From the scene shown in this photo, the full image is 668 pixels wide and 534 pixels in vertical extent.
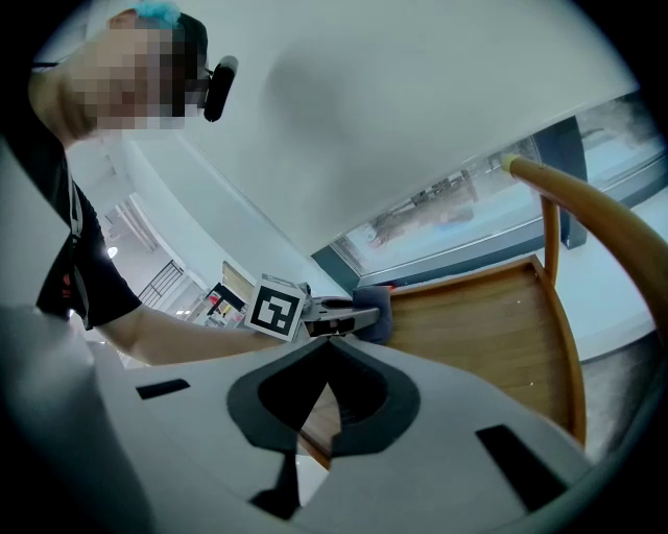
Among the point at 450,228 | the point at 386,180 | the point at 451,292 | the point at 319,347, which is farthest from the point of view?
the point at 450,228

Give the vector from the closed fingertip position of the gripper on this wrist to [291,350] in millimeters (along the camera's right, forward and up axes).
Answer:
(-17, -22, 1)

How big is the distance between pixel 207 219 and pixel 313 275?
50.1 cm

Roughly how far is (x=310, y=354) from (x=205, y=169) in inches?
32.55

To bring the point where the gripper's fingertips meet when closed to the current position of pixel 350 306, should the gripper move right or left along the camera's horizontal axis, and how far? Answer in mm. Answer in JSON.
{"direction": "right", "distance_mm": 38}

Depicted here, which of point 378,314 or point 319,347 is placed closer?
point 319,347

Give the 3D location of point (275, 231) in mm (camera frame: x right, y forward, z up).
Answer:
(-249, 658, 136)

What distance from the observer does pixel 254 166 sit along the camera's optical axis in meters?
0.459

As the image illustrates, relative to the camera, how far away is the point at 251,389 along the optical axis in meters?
0.046

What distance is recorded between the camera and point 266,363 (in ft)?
0.217

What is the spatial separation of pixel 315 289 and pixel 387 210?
47.2 cm

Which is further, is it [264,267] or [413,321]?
[264,267]

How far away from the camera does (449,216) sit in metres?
0.625

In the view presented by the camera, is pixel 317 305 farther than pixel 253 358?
Yes

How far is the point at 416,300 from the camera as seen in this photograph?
24.9cm

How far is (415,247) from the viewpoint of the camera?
27.67 inches

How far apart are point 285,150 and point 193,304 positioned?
707.1cm

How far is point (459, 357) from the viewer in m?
0.139

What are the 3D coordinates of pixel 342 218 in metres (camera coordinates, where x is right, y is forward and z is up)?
(0.032, 0.456, 0.130)

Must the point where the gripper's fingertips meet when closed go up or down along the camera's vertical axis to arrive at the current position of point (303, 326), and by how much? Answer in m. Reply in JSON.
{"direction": "down", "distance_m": 0.028}

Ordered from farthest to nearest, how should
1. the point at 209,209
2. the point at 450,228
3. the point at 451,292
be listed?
the point at 450,228 > the point at 209,209 > the point at 451,292

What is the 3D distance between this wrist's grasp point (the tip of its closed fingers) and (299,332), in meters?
0.094

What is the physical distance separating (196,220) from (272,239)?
0.310m

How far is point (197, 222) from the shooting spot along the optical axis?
46.8cm

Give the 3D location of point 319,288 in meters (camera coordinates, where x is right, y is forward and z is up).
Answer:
(-0.057, 0.722, -0.122)

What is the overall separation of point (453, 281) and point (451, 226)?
0.554 meters

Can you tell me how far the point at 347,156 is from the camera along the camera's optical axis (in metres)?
0.327
